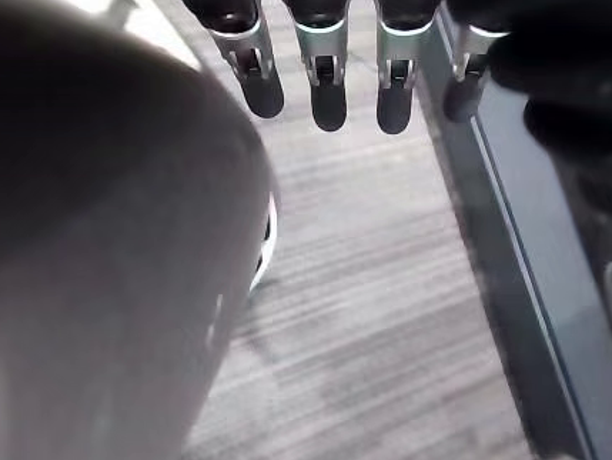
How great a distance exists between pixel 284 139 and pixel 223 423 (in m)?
0.384

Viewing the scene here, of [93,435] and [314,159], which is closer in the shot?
[93,435]

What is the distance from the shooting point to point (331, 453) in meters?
0.574

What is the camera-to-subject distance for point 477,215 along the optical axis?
61.0cm

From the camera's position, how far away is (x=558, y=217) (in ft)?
1.888

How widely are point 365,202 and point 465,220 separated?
0.165 metres

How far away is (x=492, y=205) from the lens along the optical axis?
559mm

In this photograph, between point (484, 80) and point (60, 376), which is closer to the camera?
point (60, 376)

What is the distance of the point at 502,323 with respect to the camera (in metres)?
0.633

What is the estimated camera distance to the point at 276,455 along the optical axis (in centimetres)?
56.6

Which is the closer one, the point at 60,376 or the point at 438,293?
the point at 60,376

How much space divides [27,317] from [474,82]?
14.3 cm

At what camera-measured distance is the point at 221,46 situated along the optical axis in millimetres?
133

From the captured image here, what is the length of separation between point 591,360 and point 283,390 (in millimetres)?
416

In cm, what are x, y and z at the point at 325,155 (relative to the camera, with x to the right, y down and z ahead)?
(3.1, -11.1, 63.8)

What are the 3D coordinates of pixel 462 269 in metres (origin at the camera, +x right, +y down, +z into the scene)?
(0.244, 0.061, 0.643)

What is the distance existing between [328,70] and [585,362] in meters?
0.578

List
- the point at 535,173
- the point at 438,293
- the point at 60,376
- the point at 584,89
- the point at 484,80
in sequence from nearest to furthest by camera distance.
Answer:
the point at 584,89
the point at 60,376
the point at 484,80
the point at 535,173
the point at 438,293

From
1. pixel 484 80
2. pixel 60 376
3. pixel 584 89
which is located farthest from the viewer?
pixel 484 80

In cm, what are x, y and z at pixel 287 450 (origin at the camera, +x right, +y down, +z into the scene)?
(-2.1, 28.3, 56.8)

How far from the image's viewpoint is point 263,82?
5.92 inches

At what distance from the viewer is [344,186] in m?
0.635

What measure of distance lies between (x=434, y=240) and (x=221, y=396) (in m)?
0.364
